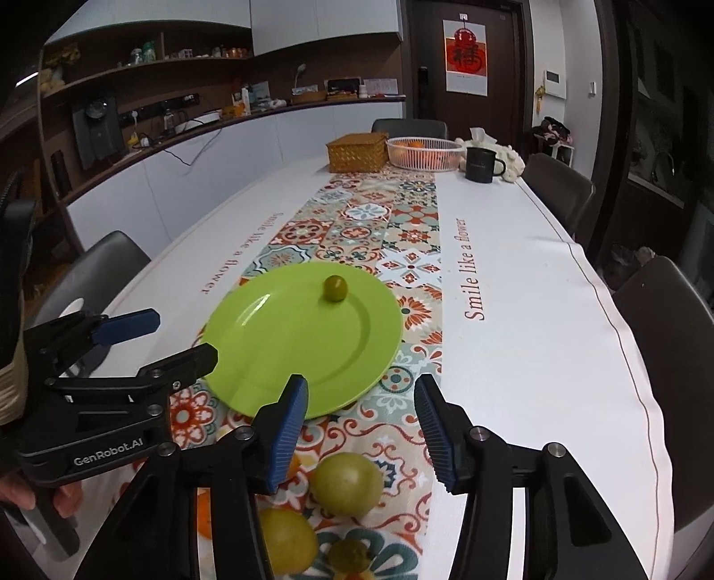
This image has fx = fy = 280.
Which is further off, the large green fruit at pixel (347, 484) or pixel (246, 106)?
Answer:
pixel (246, 106)
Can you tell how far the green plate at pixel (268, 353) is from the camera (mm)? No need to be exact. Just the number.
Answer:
272
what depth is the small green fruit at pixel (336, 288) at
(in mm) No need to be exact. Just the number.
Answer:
311
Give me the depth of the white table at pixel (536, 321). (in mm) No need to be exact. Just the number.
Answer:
283
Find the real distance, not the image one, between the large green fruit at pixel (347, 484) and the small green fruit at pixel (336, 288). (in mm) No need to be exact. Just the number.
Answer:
213
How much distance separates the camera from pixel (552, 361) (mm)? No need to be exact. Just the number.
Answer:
240
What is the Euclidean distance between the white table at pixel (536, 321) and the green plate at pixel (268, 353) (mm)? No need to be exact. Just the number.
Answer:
308
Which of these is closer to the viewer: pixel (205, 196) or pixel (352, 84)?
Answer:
pixel (205, 196)
